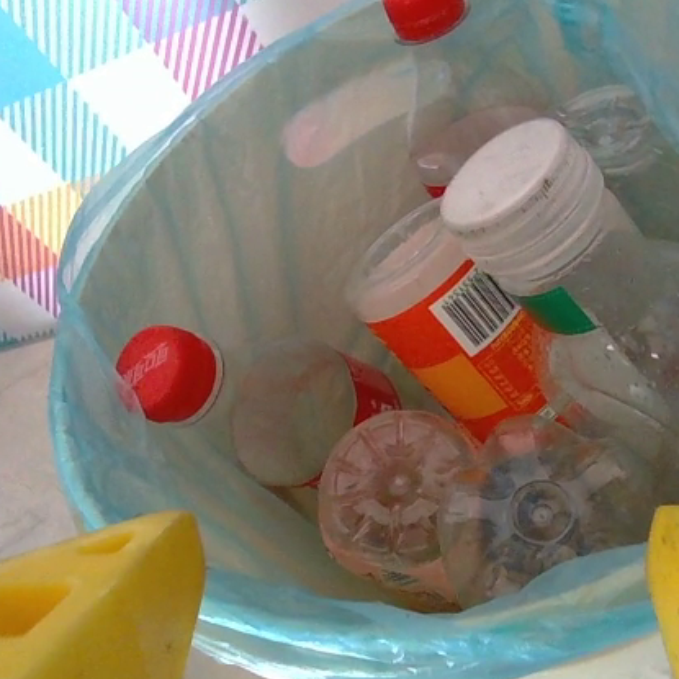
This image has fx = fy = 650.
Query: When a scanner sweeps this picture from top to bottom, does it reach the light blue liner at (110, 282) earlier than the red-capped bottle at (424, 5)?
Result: no
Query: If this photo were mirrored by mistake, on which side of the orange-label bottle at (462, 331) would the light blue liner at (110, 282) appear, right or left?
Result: right
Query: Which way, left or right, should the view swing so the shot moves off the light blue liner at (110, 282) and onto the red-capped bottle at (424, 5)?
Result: right
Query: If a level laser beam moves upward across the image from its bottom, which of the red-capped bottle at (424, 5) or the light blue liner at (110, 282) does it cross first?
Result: the light blue liner
